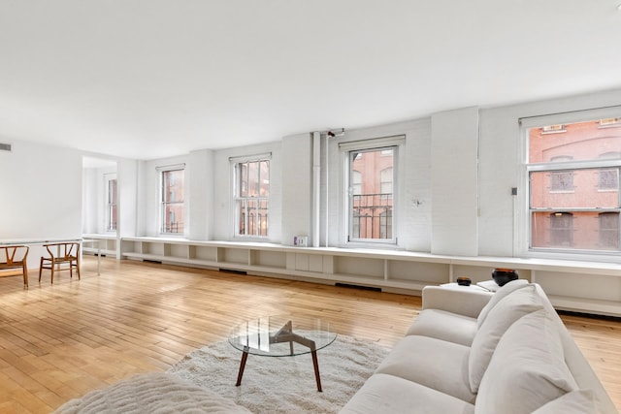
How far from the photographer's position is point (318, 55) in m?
3.27

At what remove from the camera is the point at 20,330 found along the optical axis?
11.5ft

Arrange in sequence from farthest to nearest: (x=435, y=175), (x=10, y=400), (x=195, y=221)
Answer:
1. (x=195, y=221)
2. (x=435, y=175)
3. (x=10, y=400)

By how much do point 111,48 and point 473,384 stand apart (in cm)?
384

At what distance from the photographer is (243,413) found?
1365mm

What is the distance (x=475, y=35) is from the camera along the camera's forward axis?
9.47ft

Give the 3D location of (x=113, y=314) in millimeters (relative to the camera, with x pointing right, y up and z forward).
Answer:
(-2436, -1329, 4074)

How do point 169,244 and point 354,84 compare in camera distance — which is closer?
point 354,84

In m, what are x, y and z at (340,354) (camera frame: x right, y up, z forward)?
(0.26, -1.27, 2.85)

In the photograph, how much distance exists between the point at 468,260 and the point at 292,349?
3190mm

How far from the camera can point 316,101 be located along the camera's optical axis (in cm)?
458

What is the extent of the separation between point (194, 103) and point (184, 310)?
2827 mm

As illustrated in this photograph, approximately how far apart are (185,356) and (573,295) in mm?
4649

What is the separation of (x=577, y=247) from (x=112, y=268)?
8.78 metres

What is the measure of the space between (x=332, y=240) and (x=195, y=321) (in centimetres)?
309

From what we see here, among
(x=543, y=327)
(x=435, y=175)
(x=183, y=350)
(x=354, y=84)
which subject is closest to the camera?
(x=543, y=327)

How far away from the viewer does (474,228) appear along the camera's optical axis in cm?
478

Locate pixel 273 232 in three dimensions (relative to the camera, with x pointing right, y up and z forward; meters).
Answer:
(-0.81, -0.55, 7.14)

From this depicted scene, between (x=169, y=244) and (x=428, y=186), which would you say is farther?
(x=169, y=244)

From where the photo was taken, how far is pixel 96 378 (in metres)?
2.49

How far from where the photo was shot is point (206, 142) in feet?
23.5

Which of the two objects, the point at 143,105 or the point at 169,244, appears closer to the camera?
the point at 143,105

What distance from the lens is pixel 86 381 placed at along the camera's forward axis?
2.45 m
